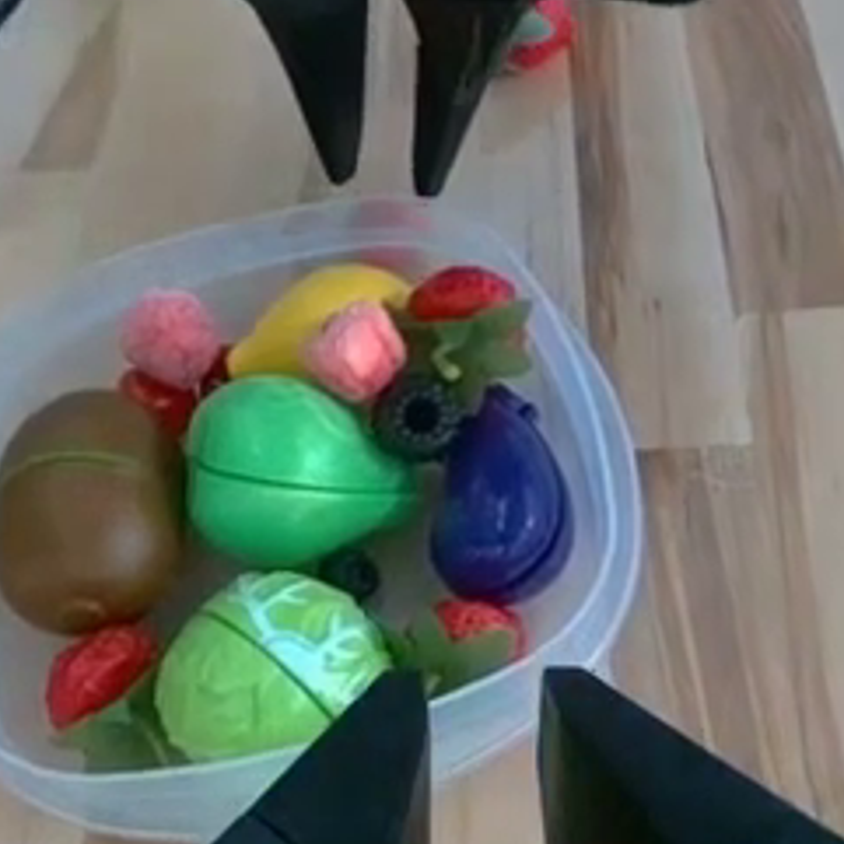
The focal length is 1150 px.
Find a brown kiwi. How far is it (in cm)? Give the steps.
Pixel: (82, 506)
Edges: (74, 390), (92, 627)
Size in pixels = sqrt((92 - 74)^2 + (627 - 390)^2) = 238 px
True size: about 6.4 cm
Distance = focal length * true size / size in pixels = 1150 * 6.4 / 238 = 30.9 cm
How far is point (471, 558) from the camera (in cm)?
27.9
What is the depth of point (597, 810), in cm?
8.4
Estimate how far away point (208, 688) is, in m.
0.249
